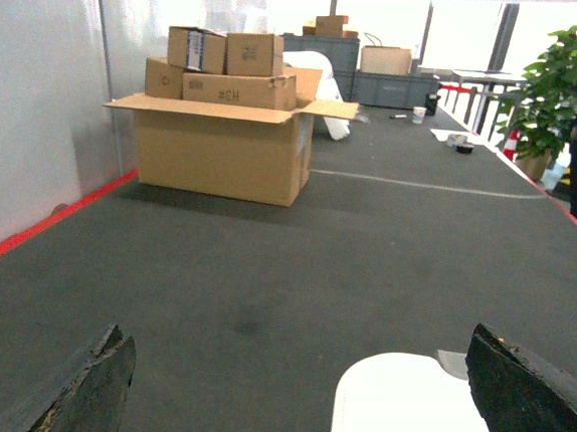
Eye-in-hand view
> What's the end-to-end length of the box @ [196, 49] in cm? Number only.
15.0
> What's the camera depth reading for the brown cardboard carton @ [267, 92] in cm? Number only.
99.9
